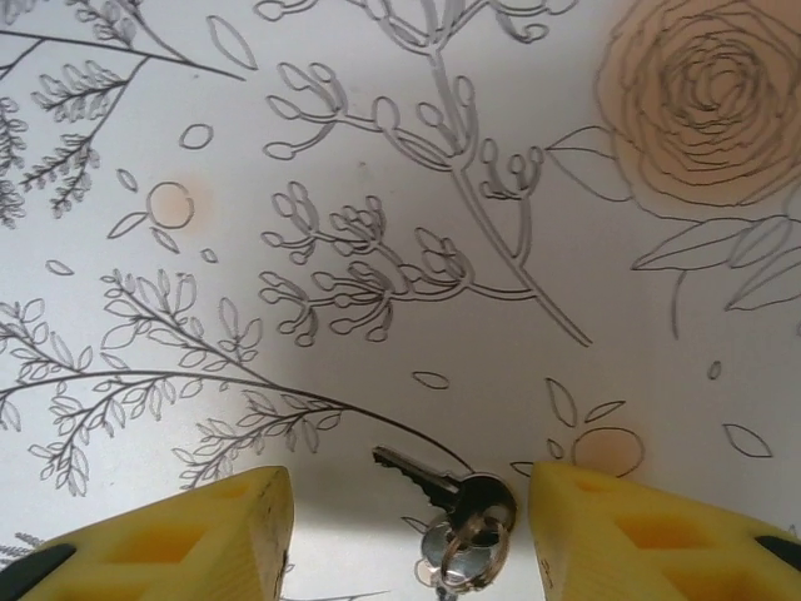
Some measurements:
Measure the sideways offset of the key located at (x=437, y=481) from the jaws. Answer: Around 0.5 centimetres to the right.
